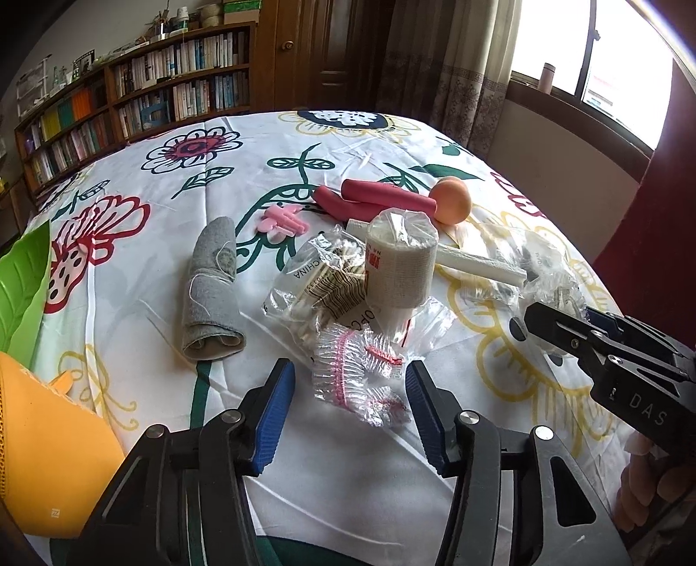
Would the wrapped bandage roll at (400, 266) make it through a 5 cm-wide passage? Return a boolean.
true

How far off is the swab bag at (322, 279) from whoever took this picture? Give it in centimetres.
14.4

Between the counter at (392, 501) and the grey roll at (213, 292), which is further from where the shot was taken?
grey roll

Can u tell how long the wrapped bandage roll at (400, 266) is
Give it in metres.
0.067

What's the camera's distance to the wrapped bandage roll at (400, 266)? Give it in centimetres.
12.3

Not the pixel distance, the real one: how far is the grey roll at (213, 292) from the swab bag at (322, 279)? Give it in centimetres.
5.8

